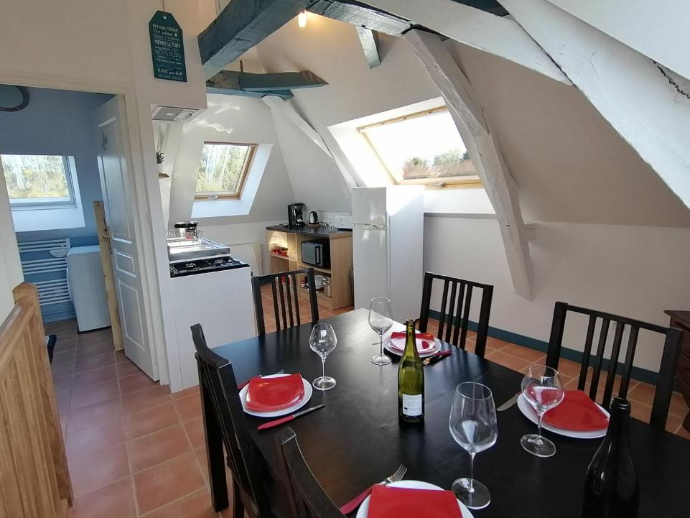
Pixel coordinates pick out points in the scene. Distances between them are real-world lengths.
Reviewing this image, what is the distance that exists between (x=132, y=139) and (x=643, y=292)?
363 cm

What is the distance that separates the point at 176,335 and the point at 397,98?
2468mm

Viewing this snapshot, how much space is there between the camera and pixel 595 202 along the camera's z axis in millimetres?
2632

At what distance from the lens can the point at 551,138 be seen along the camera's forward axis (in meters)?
2.41

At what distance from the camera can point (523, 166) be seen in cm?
275

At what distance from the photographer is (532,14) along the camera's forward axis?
4.54ft

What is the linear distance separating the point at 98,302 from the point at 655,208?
15.9ft

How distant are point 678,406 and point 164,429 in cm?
323

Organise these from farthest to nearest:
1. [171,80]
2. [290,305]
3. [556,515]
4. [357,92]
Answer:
[357,92] → [171,80] → [290,305] → [556,515]

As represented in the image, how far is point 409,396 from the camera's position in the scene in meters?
1.10

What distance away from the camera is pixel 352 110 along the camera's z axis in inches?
134

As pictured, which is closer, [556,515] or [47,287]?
[556,515]

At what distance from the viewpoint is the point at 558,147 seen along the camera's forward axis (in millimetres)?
2438

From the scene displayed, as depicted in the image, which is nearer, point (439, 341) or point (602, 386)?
point (439, 341)

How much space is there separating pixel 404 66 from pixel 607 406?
2.41 metres

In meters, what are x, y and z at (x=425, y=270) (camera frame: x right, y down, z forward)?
(0.87, 0.12, 4.03)

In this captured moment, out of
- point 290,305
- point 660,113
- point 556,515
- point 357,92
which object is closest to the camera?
point 556,515

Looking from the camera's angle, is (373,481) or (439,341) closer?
(373,481)

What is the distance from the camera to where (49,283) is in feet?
13.3

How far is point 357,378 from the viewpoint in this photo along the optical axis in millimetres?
1376

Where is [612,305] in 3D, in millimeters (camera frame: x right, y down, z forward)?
(1996, 348, 2808)

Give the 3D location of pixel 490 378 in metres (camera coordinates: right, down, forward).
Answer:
(0.52, 0.43, 1.34)

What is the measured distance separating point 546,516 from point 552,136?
2269mm
